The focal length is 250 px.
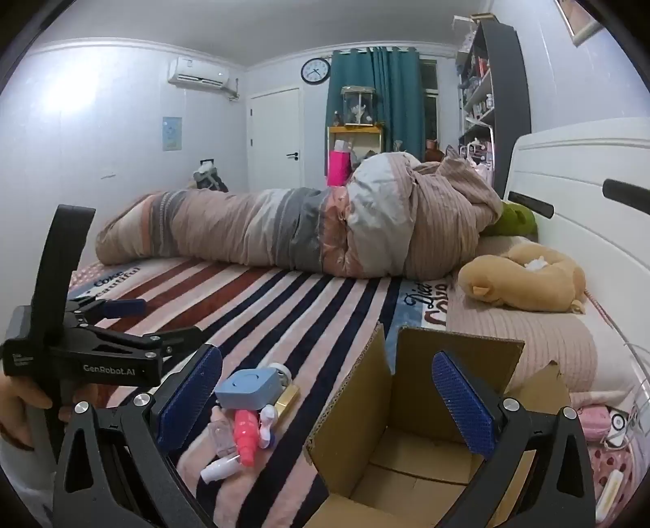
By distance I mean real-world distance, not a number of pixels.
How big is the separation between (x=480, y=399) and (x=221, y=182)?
2.782 metres

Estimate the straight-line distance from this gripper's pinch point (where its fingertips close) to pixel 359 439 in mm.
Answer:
137

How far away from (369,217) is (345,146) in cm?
230.4

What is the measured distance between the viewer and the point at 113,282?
26.29 inches

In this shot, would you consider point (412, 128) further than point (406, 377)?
Yes

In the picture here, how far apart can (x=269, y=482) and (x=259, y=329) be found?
0.330m

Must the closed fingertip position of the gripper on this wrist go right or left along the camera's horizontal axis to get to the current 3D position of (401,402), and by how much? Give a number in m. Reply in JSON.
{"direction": "right", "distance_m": 0.091}

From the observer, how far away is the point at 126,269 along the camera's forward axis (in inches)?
30.78

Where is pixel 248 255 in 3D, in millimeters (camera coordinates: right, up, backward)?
(-241, 69, -762)

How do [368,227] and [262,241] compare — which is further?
[262,241]

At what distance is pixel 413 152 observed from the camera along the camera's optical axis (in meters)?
2.451

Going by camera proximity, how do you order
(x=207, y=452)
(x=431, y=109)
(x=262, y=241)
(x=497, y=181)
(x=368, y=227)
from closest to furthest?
(x=207, y=452)
(x=368, y=227)
(x=262, y=241)
(x=497, y=181)
(x=431, y=109)

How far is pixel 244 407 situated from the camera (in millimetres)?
291

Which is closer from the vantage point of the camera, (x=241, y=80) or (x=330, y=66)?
(x=330, y=66)

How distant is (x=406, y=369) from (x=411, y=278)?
511 millimetres

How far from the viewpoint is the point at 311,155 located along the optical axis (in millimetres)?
2984

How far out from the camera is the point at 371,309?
0.588 m

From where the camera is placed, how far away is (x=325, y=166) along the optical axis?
2984 mm

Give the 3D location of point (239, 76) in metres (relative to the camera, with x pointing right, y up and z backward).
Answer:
(-1.231, 2.901, -2.600)

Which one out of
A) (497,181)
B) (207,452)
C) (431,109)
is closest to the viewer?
(207,452)

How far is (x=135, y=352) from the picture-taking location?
10.6 centimetres

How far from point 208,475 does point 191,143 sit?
10.263ft

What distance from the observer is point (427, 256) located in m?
0.636

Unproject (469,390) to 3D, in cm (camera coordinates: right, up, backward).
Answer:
(5.5, -4.3, -7.7)

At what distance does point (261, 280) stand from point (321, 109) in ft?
9.506

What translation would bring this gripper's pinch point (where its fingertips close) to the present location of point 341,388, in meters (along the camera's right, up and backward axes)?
(0.011, -0.042, -0.035)

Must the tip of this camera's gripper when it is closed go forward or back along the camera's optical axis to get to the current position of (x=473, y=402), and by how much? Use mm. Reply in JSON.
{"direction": "back", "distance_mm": 58}
